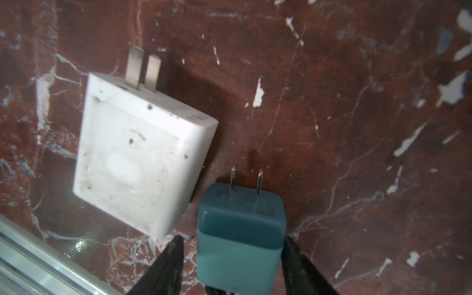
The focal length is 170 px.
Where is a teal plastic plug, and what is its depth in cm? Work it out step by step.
Pixel: (241, 226)
Edge pixels: (197, 226), (284, 236)
Size in pixels = √((284 − 197)² + (236 − 226)²) = 88 px
True size ≈ 4.1 cm
Depth = focal length × true size / size in pixels = 170 × 4.1 / 88 = 7.9 cm
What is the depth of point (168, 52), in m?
0.090
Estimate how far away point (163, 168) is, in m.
0.069
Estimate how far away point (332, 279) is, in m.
0.101
